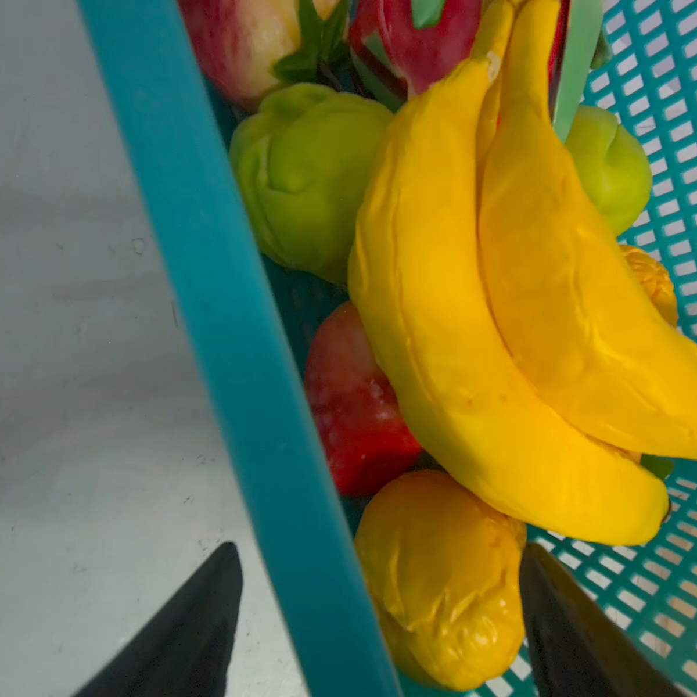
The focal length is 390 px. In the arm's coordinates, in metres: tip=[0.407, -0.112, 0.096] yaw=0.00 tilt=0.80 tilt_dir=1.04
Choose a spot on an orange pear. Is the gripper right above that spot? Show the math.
Orange pear: pixel (434, 579)
Going straight down, the gripper lands at: (294, 511)
Offset right in the picture ≈ 0.025 m
Offset up in the picture ≈ -0.009 m
Picture right, in the arm's axes = (cos(yaw), sin(yaw)) = (cos(0.00), sin(0.00)) = (1.000, 0.000)
Picture up, in the arm's axes = (-sin(yaw), cos(yaw)) = (0.000, 1.000)
Move = offset right × picture right + offset up × picture up = 0.025 × (1.000, 0.000) + (-0.009) × (0.000, 1.000) = (0.025, -0.009) m
New position = tip + move = (0.407, -0.112) + (0.025, -0.009) = (0.432, -0.121) m
Length of the move = √(0.025² + (-0.009)²) = 0.027 m
Lined up (within 0.02 m)? 0.027 ≥ 0.02, so no
